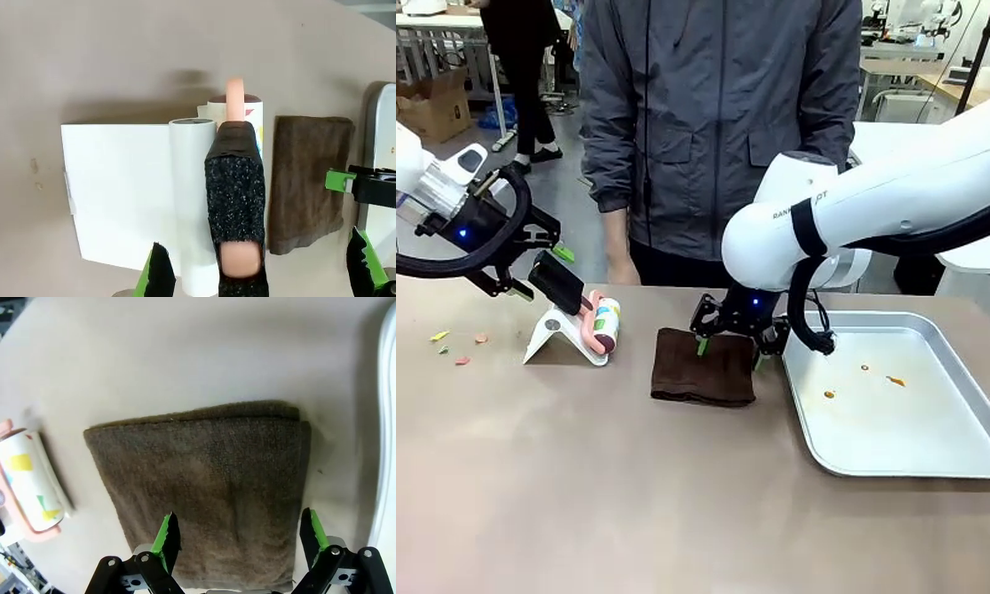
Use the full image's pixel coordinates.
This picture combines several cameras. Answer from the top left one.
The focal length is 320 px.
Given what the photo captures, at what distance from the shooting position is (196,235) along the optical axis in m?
0.17

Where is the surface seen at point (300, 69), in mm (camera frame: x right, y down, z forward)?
(116, -92, 348)

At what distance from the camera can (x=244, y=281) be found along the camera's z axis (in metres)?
0.12

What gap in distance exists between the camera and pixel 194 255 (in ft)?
0.59

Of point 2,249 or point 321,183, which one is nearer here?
point 2,249

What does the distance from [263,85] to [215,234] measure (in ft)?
0.77

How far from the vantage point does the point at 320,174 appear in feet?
1.28

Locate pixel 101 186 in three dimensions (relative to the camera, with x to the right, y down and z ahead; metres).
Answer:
(-0.065, 0.025, 0.208)

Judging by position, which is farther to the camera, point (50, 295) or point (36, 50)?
point (50, 295)

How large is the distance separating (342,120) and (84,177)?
34.0cm

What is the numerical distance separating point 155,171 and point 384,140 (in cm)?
50.2

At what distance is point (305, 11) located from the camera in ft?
1.11

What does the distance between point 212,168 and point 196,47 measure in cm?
18.4

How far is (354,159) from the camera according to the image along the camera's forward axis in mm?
460

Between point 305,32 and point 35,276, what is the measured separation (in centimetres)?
36.5

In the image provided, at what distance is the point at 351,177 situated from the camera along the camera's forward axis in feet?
1.05

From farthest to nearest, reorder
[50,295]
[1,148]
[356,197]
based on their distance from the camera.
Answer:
[356,197] > [50,295] > [1,148]

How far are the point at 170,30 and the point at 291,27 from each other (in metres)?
0.15

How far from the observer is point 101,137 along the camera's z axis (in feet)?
0.66

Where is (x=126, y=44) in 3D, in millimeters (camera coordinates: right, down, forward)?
(-55, -78, 228)

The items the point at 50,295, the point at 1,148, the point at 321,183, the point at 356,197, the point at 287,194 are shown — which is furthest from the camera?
the point at 321,183

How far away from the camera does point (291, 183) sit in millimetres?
356

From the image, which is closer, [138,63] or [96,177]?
[96,177]
